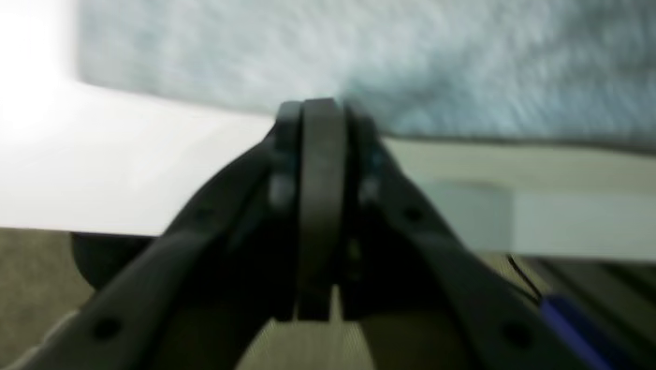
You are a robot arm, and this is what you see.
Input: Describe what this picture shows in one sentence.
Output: A dark gripper reaches toward a bluish-grey piece of fabric lying on a pale tabletop, with a brownish floor visible below the table's edge.
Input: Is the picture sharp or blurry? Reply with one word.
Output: Blurry
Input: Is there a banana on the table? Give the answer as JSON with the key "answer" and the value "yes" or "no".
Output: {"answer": "no"}
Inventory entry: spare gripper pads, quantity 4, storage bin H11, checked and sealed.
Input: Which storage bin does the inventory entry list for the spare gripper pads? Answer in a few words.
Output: Bin H11
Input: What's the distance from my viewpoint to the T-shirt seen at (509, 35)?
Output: ~15.7 cm
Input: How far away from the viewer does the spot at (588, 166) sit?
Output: ~17.7 cm
